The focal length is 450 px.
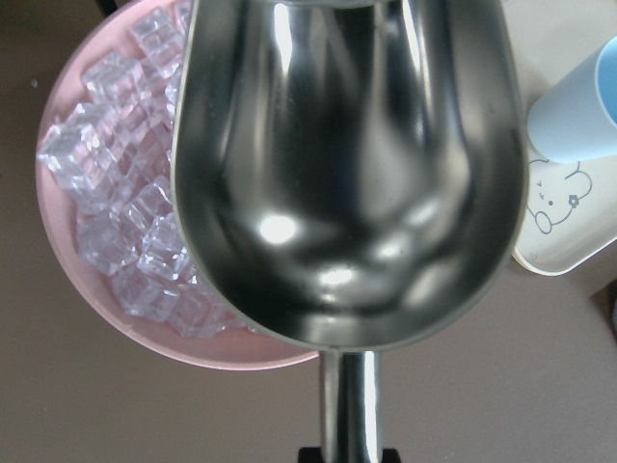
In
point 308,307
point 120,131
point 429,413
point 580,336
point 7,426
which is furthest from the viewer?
point 580,336

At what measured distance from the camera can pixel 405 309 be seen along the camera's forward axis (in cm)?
13.3

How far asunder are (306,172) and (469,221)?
0.055 m

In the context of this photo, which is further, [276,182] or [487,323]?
[487,323]

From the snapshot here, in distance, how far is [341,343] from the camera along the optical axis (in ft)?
0.397

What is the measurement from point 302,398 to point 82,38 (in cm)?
28.5

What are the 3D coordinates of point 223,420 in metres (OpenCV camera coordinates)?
(-0.057, 0.125, 0.293)

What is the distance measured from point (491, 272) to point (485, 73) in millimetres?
62

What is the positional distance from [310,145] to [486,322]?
0.808 feet

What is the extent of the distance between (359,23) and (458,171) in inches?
2.25

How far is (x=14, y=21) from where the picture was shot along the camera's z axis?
29.3 centimetres

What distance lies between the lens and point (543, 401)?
1.091 feet

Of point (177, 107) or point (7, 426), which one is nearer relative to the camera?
point (177, 107)

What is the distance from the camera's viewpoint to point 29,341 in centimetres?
27.8

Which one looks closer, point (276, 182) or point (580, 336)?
point (276, 182)

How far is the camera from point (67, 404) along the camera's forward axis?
27.8 centimetres

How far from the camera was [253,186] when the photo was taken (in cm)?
14.4

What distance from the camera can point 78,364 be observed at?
0.281 metres

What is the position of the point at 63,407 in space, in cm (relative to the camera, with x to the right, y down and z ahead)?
(-15.4, 11.1, 27.8)

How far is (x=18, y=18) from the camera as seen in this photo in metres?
0.293

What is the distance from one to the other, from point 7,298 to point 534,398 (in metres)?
0.370

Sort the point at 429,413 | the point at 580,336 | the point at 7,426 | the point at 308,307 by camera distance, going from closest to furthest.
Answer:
the point at 308,307
the point at 7,426
the point at 429,413
the point at 580,336

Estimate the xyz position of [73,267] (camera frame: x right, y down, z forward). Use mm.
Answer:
(-116, 18, 219)
